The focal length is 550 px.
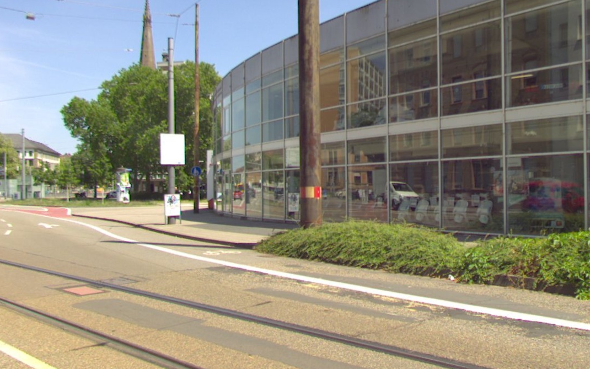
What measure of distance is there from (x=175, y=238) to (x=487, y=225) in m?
10.3

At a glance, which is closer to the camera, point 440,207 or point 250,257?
point 250,257

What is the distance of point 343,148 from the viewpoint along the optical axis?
18227 mm

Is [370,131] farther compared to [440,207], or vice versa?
[370,131]

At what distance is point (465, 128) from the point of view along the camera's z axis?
14.3 meters

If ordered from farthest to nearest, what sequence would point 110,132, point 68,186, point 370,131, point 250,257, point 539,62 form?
point 110,132, point 68,186, point 539,62, point 370,131, point 250,257

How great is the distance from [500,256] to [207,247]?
9.44m

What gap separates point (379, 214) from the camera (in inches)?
702

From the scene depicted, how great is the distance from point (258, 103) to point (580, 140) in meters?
15.7

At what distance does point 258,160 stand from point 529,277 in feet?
62.4

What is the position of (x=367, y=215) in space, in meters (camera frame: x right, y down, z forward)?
(2.49, 1.01, 18.56)

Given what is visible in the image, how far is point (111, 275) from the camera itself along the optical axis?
1013cm

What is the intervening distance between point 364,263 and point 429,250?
1341 mm

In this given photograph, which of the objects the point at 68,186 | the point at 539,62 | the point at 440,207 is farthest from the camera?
the point at 68,186

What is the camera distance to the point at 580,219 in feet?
46.2

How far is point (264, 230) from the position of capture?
20.3 meters

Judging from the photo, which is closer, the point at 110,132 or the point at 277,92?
the point at 277,92

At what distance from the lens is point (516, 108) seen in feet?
43.3

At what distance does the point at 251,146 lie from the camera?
2558cm

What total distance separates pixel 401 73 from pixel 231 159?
1000cm

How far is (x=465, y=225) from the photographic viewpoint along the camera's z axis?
15.3 meters

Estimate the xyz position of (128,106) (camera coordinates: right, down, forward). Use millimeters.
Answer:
(-23571, -10883, 80773)

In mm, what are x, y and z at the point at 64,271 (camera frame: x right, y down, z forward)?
(-4290, 1580, 10733)
